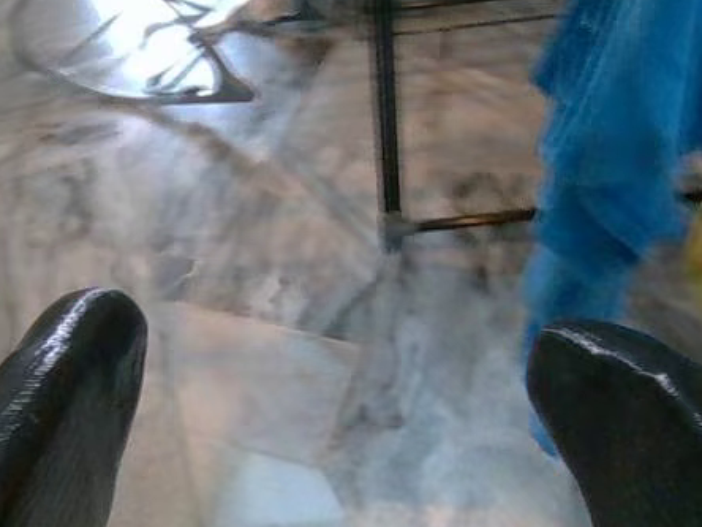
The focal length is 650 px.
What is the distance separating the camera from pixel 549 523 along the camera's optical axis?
0.787 meters

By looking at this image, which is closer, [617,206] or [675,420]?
[675,420]

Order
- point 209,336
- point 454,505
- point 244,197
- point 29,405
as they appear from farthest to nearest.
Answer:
point 244,197, point 209,336, point 454,505, point 29,405

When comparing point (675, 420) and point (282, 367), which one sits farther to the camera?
point (282, 367)

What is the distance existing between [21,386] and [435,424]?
33.48 inches

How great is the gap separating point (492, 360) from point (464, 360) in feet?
0.136

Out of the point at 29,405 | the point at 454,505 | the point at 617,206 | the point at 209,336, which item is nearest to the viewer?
the point at 29,405

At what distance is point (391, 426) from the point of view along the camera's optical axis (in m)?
0.877

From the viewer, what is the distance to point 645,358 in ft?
0.268

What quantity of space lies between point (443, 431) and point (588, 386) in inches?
32.12

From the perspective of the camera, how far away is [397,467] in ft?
2.745

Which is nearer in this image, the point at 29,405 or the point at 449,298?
the point at 29,405

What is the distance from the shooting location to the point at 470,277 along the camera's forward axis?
105.5 cm

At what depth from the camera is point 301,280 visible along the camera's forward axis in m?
1.056

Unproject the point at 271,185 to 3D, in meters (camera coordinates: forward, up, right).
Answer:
(1.219, 0.147, -0.155)

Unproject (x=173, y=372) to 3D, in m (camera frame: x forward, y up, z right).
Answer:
(0.936, -0.164, -0.269)

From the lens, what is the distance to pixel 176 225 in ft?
3.784

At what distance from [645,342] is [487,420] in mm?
835

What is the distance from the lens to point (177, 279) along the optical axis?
106.3 centimetres

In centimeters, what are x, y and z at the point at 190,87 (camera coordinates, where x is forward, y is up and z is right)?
(142.5, 39.4, -36.3)

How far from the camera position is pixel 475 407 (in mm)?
895

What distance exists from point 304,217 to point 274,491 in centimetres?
51.4

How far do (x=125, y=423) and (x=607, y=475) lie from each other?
0.222 ft
